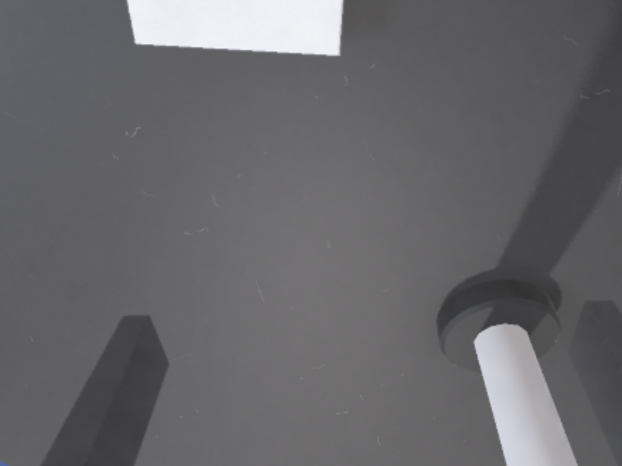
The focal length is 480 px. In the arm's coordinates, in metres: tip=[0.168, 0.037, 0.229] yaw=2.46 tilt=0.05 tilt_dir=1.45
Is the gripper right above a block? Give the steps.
Block: at (235, 3)
Spot straight below the gripper: (345, 53)
Error right in the picture ≈ -0.047 m
Error up in the picture ≈ 0.034 m
Picture right, in the arm's axes = (cos(yaw), sin(yaw)) = (cos(2.46), sin(2.46)) = (-0.777, 0.630)
Picture up, in the arm's axes = (-sin(yaw), cos(yaw)) = (-0.630, -0.777)
Move = error right * picture right + error up * picture up = -0.047 * (-0.777, 0.630) + 0.034 * (-0.630, -0.777) = (0.015, -0.056) m
New position = tip + move = (0.168, 0.037) + (0.015, -0.056) = (0.183, -0.019) m
Distance to move = sqrt(0.015^2 + (-0.056)^2) = 0.058 m
Lined up (within 0.02 m)? 0.058 >= 0.02, so no
